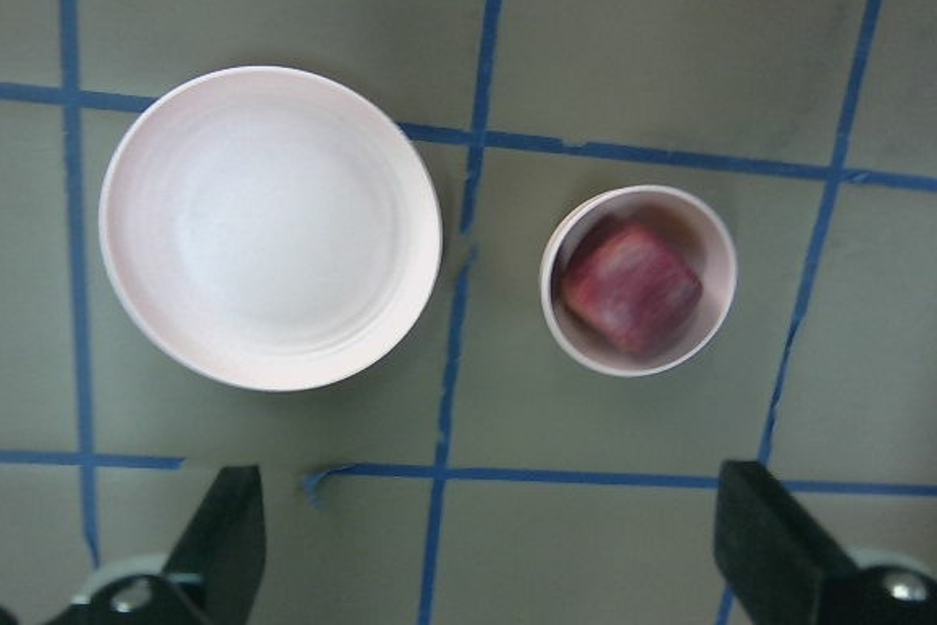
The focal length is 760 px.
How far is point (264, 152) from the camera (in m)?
0.453
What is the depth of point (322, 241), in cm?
47.2
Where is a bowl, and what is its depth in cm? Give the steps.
Location: (680, 217)
Endpoints: (629, 187), (648, 374)
Apparent span = √((648 − 629)² + (374 − 187)²) = 188 px
Physical span ≈ 11.6 cm
Depth = focal length × physical span ÷ apparent span = 760 × 11.6 ÷ 188 = 46.9 cm
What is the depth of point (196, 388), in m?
0.496
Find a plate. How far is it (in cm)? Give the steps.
Location: (270, 222)
Endpoints: (100, 228), (440, 228)
Apparent span = 440 − 100 = 340 px
Physical span ≈ 19.6 cm
Depth = focal length × physical span ÷ apparent span = 760 × 19.6 ÷ 340 = 43.8 cm
